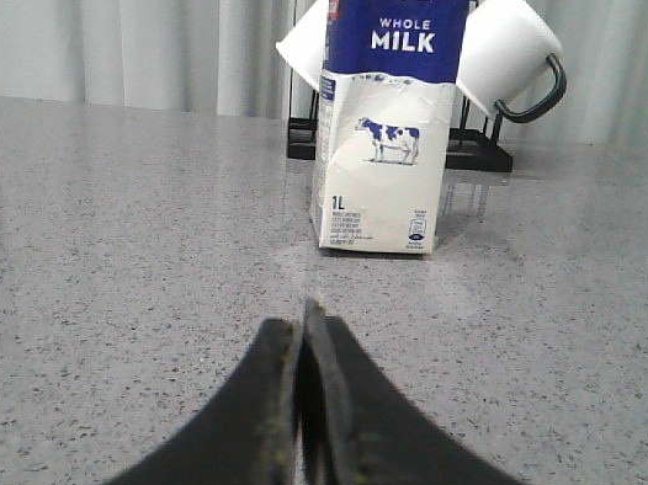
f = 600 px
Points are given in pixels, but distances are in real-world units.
Q1. what is distance between the spot at pixel (332, 195) and the spot at pixel (639, 443)
Roughly is fine.
A1. Approx. 20 centimetres.

Q2. what is distance between the spot at pixel (503, 209) and the spot at pixel (304, 443)
Roughly is fine.
A2. Approx. 42 centimetres.

Q3. what is distance between the spot at pixel (69, 433) and the spot at pixel (142, 117)
Roughly is fine.
A3. Approx. 55 centimetres.

Q4. Quick one: depth of the spot at pixel (639, 443)? Roughly is fine.
A4. Approx. 25 centimetres.

Q5. How much more depth does the spot at pixel (503, 209) have than the spot at pixel (332, 195)? Roughly is fine.
A5. Approx. 13 centimetres.

